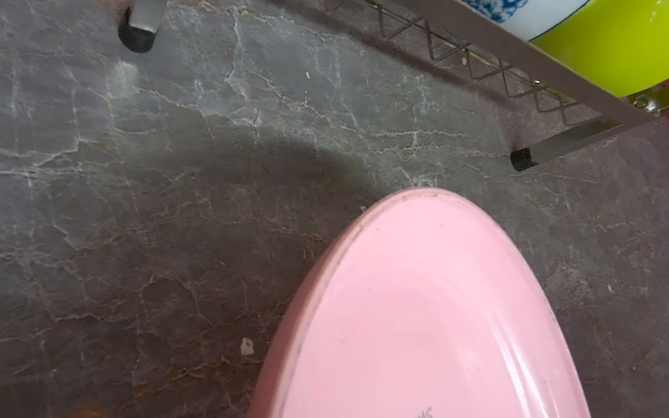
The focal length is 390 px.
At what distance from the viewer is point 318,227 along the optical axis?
8.37 inches

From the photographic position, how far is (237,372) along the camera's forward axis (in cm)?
16.3

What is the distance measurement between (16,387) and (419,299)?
0.15 metres

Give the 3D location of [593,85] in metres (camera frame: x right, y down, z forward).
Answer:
(0.129, -0.059, 0.245)

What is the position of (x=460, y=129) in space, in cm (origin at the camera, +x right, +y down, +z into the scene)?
(8.9, -5.5, 32.7)

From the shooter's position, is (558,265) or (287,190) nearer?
(287,190)

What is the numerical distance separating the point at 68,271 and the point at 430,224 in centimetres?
13.7

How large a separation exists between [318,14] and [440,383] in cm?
20.5

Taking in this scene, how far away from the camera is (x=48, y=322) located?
0.12 metres

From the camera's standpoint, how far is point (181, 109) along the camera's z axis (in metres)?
0.17

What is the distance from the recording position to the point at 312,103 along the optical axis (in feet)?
0.77

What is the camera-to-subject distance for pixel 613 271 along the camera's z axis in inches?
17.17

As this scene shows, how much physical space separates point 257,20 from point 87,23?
0.09 metres

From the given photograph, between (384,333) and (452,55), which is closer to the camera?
(384,333)

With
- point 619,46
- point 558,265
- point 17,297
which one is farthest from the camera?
point 558,265

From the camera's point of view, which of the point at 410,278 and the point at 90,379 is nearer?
the point at 90,379

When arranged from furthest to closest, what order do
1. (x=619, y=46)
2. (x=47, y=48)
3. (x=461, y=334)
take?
(x=619, y=46) > (x=461, y=334) > (x=47, y=48)

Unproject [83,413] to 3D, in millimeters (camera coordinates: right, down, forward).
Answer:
(-88, 68, 120)

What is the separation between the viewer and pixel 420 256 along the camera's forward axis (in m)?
0.17

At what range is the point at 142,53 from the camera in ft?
0.55

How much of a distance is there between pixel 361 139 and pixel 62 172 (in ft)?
0.56

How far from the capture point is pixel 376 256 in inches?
5.77

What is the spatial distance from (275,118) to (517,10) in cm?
11.4
